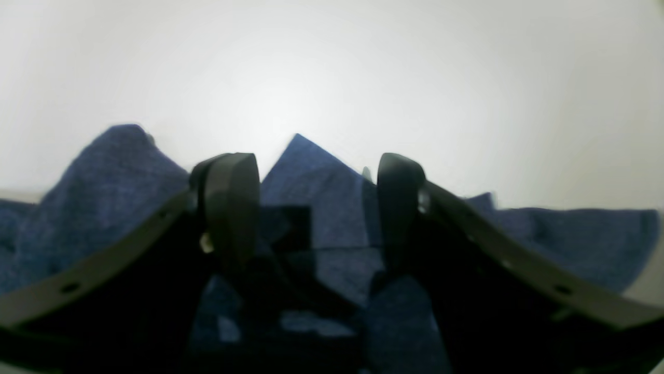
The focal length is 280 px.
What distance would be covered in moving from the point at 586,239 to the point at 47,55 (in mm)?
253

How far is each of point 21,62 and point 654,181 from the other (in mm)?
318

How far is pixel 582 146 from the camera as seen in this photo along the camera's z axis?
152mm

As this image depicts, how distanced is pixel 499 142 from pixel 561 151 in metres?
0.038

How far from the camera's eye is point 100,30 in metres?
0.113

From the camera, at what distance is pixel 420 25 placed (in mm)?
133

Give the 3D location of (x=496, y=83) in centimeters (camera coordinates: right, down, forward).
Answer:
(8.2, -5.2, 14.1)

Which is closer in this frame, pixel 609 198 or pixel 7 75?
pixel 7 75

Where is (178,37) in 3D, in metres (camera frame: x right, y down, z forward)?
(-0.064, -0.063, 0.119)

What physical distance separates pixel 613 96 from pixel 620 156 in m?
0.033

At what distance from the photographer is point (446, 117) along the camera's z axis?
137mm

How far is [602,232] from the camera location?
0.141 metres

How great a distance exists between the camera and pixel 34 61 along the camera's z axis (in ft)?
0.360

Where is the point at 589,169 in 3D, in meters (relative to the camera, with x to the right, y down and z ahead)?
(0.141, -0.010, 0.153)

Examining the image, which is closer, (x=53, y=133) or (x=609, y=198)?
(x=53, y=133)

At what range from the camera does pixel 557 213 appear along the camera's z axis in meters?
0.145

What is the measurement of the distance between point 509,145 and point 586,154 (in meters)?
0.049

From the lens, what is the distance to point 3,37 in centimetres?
10.8

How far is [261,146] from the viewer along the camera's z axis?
0.126 metres

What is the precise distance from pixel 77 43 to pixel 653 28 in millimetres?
291
